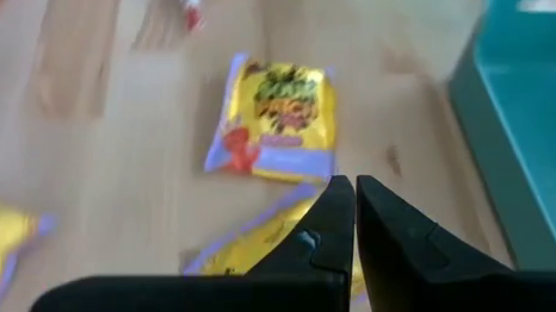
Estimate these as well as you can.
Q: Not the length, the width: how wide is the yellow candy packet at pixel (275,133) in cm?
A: 6.6 cm
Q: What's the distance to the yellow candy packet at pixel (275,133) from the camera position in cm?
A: 22.4 cm
